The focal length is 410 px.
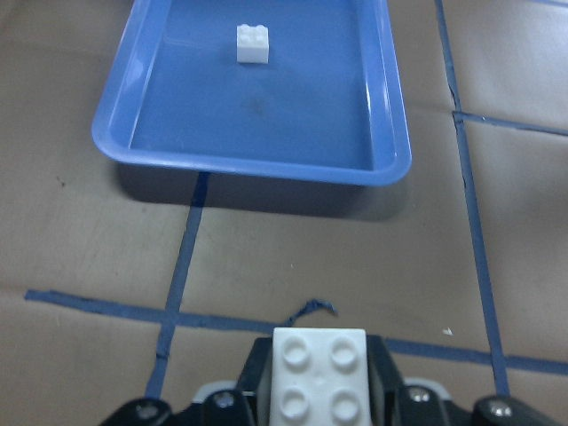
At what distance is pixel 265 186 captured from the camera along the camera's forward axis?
35.3cm

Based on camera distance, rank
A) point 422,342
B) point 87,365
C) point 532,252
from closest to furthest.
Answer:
point 87,365, point 422,342, point 532,252

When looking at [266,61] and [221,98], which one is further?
[266,61]

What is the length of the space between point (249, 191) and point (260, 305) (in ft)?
0.326

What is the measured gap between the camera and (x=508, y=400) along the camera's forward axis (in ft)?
0.341

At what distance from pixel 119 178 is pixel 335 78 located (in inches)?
9.39

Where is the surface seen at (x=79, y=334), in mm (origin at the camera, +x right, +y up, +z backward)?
(-139, -81, -277)

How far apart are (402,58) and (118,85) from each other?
0.304m

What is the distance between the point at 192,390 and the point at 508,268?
26.3cm

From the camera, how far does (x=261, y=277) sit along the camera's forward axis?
311mm

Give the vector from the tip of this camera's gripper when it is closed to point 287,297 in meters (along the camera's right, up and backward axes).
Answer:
(-0.010, -0.005, -0.145)

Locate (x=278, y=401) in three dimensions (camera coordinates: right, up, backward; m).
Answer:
(-0.002, -0.060, -0.131)

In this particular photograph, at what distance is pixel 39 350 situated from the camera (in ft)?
0.882

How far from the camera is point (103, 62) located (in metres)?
0.409

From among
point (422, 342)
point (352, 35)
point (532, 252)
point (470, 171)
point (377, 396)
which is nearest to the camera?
point (377, 396)

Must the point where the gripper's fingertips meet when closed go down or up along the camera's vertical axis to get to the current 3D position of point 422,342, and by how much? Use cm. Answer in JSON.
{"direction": "down", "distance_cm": 3.6}

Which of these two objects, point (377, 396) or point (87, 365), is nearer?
point (377, 396)

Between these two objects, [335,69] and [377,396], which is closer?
[377,396]

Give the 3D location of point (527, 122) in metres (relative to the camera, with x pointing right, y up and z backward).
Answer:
(0.254, 0.095, -0.433)

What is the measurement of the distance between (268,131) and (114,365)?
23.1cm

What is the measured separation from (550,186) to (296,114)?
25.0 centimetres

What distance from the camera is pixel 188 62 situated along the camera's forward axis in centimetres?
42.1

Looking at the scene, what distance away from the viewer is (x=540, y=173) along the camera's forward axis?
1.300ft

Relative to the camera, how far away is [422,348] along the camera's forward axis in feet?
0.972

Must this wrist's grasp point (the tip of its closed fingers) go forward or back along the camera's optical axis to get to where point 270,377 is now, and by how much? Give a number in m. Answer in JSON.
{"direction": "back", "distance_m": 0.024}

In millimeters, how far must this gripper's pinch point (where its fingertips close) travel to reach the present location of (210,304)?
152

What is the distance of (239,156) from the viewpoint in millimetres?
367
